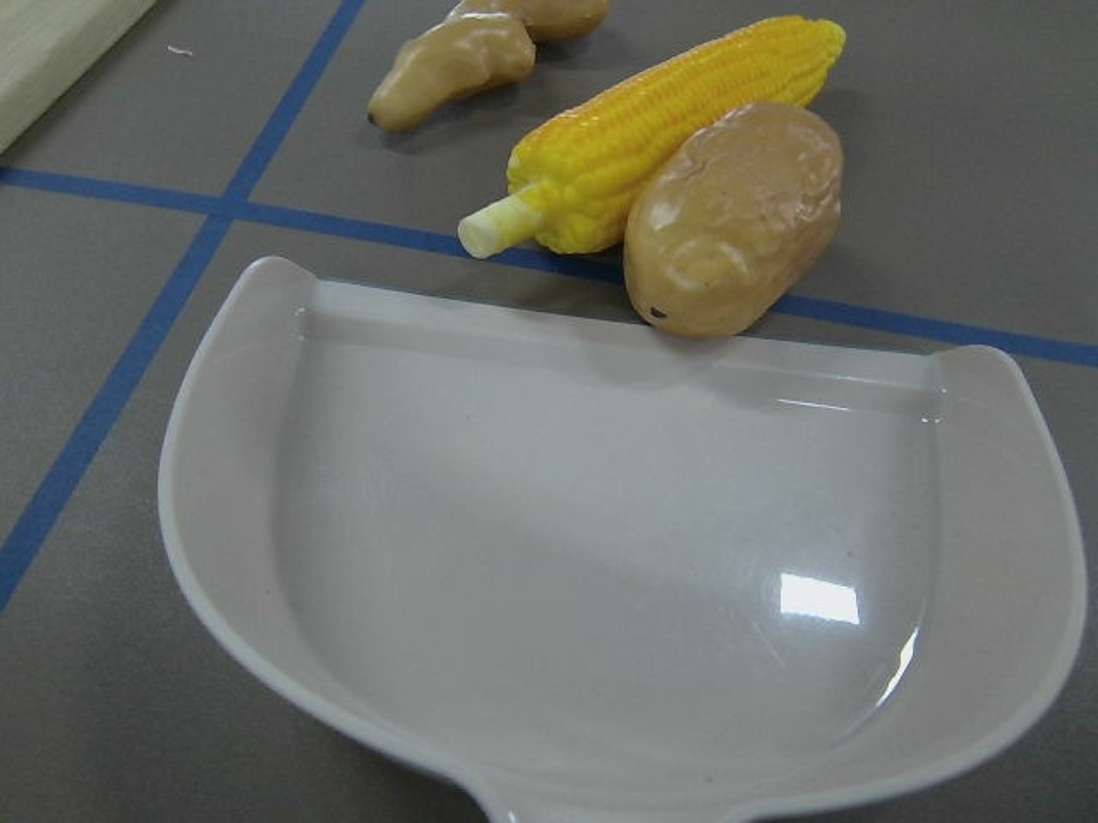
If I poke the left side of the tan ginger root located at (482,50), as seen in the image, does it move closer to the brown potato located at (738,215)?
Yes.
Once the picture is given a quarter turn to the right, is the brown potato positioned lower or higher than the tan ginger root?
Lower.
